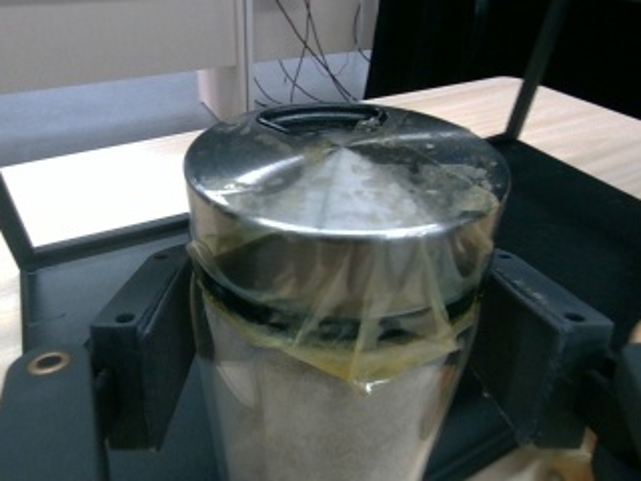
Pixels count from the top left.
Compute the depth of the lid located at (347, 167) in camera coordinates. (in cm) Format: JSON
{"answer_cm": 6.4}
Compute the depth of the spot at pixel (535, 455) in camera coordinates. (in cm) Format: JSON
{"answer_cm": 19.6}
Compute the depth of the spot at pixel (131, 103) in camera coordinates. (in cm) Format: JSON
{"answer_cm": 204.3}
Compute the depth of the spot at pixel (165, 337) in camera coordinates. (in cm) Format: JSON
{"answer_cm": 7.5}
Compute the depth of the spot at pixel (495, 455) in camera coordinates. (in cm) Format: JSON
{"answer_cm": 18.9}
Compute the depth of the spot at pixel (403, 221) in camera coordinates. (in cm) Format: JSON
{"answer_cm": 5.3}
